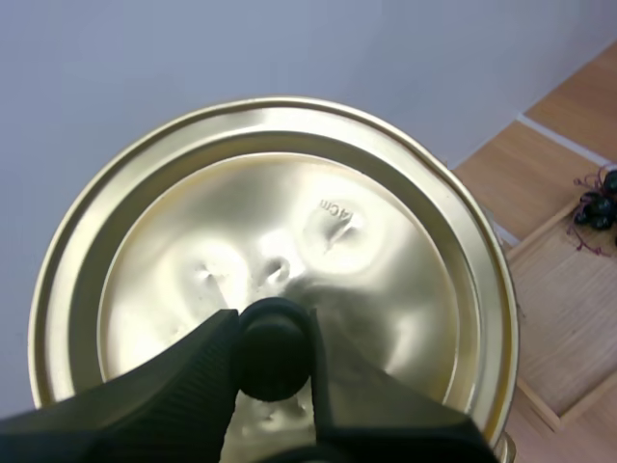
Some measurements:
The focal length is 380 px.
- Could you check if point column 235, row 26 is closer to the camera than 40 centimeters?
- yes
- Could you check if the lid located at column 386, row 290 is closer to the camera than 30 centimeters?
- yes
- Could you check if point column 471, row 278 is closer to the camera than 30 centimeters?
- yes
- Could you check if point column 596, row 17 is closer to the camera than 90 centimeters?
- yes
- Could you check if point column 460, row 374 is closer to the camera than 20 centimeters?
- yes
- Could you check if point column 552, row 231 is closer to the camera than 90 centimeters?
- yes
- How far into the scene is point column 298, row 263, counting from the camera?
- 14.7 centimeters
